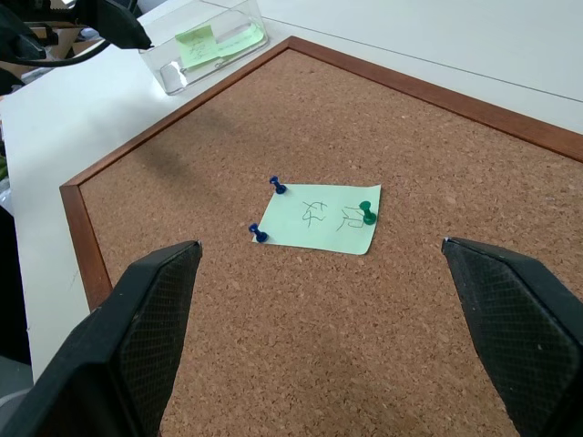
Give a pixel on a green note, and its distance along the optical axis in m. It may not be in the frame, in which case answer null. [321, 219], 0.22 meters
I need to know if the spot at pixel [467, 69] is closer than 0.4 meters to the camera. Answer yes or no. Yes
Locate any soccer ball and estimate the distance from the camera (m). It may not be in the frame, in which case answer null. null
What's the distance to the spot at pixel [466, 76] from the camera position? 0.28 meters
